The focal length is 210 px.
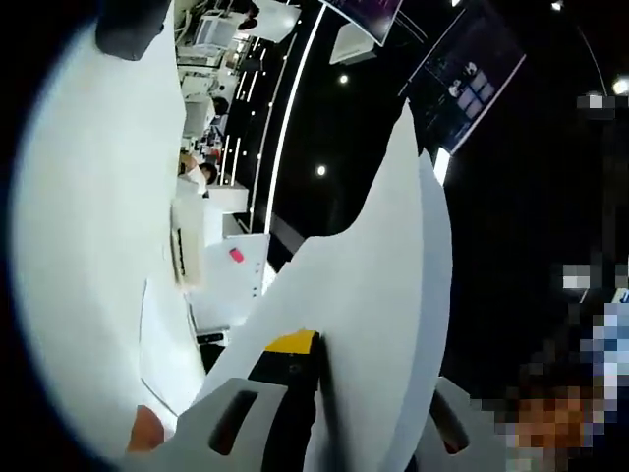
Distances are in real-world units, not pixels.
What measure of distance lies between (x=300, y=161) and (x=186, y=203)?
3.259 metres

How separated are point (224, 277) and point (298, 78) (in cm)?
426.6

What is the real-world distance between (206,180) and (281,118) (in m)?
3.326

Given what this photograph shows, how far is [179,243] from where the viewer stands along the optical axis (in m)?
0.730

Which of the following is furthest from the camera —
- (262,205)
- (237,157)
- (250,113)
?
(237,157)

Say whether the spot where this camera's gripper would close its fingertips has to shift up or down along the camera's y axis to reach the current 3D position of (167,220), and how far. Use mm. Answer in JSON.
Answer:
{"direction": "up", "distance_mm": 106}

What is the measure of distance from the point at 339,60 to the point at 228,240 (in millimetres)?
3080

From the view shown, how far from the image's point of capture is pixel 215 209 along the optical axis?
1.007 meters

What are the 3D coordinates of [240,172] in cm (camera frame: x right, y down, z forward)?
(-302.0, -211.4, 609.4)

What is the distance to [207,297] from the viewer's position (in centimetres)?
125.3

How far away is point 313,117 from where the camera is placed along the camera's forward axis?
10.917 feet

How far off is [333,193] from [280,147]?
1887 millimetres

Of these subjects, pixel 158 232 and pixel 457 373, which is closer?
pixel 158 232

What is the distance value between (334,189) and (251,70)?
2464mm

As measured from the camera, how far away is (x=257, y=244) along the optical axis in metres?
1.324

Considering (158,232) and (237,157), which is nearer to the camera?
(158,232)

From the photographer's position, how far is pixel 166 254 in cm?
47.8

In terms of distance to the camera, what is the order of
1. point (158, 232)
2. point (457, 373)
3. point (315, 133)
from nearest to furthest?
point (158, 232) → point (457, 373) → point (315, 133)

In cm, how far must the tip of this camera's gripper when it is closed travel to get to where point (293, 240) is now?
395.9

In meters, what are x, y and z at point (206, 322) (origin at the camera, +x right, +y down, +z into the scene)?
(-1.005, 0.680, 1.336)

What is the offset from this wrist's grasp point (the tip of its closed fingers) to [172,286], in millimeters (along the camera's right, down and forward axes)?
(-526, 113, 396)

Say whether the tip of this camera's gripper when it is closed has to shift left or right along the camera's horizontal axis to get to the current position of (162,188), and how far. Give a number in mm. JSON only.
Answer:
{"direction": "left", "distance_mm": 455}

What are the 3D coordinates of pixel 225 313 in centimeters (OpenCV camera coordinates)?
(-85.4, 60.8, 141.8)

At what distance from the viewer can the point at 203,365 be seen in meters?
1.002

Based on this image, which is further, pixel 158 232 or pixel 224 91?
pixel 224 91

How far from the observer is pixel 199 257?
767mm

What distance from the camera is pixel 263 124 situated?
4.804 metres
